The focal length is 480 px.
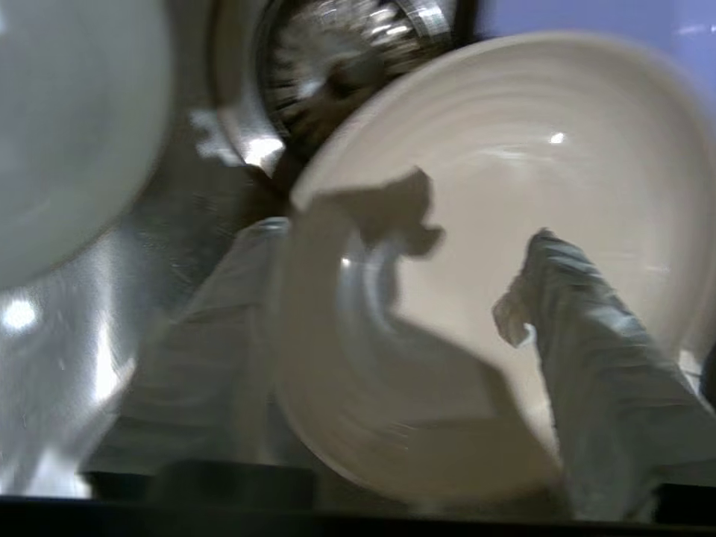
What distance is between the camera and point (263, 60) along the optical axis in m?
0.187

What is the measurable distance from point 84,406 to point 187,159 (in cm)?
10.0

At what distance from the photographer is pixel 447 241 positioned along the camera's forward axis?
21.1cm

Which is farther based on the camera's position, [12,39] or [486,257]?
[486,257]

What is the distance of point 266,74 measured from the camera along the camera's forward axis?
0.619 ft

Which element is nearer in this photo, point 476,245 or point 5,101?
point 5,101

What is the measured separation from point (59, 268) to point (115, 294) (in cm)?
2.0

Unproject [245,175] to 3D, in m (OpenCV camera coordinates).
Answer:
(-0.045, -0.037, 0.193)

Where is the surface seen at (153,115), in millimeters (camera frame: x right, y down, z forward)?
(-74, -55, 175)

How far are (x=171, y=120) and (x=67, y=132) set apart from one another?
0.034 metres

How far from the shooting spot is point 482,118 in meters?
0.190

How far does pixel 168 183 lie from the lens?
0.182 metres

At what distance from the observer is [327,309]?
0.197 meters

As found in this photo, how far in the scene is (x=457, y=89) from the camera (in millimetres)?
177

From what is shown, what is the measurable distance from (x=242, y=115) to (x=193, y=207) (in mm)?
41

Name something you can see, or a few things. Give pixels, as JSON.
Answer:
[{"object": "beige plate", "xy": [517, 172]}]

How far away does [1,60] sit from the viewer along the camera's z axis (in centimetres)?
15.1
